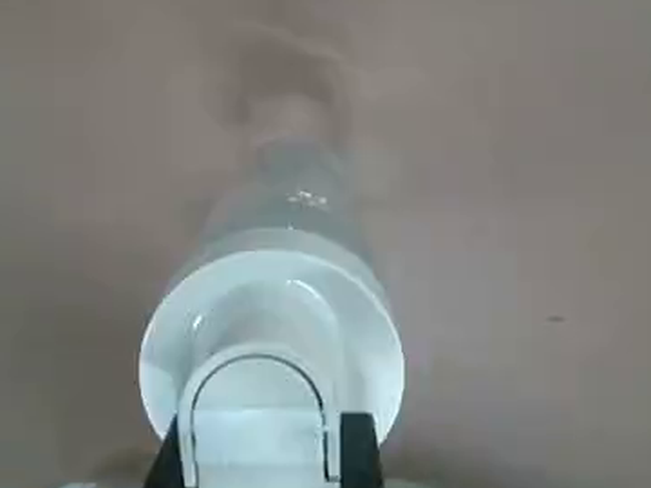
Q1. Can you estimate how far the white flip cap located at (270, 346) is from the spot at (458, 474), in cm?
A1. 39 cm

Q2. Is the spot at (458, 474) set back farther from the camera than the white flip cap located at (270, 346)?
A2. yep

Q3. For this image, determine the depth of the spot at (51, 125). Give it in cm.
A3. 39 cm

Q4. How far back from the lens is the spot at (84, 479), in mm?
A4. 473 mm

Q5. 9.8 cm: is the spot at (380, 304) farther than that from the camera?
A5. yep

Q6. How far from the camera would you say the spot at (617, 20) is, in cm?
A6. 39 cm

